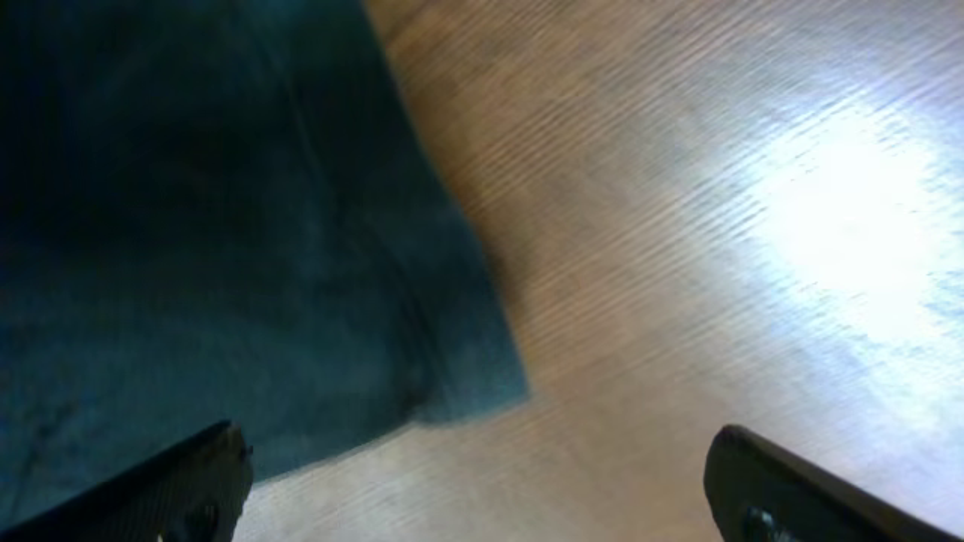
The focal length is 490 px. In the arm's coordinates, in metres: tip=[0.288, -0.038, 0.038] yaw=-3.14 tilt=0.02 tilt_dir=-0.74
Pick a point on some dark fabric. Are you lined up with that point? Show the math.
Dark fabric: pixel (246, 285)
Going straight down, the gripper lands at: (480, 321)
Offset right in the image ≈ -0.066 m
Offset up in the image ≈ 0.010 m
Image right, in the arm's axes = (cos(yaw), sin(yaw)) = (cos(-3.14), sin(-3.14)) = (-1.000, -0.002)
Image up, in the arm's axes = (-sin(yaw), cos(yaw)) = (0.002, -1.000)
Move = offset right × image right + offset up × image up = -0.066 × (-1.000, -0.002) + 0.010 × (0.002, -1.000) = (0.066, -0.010) m
New position = tip + move = (0.288, -0.038) + (0.066, -0.010) = (0.354, -0.048) m
Distance to move = √(0.066² + (-0.010)²) = 0.067 m
Lined up (within 0.02 m)? 0.067 ≥ 0.02, so no
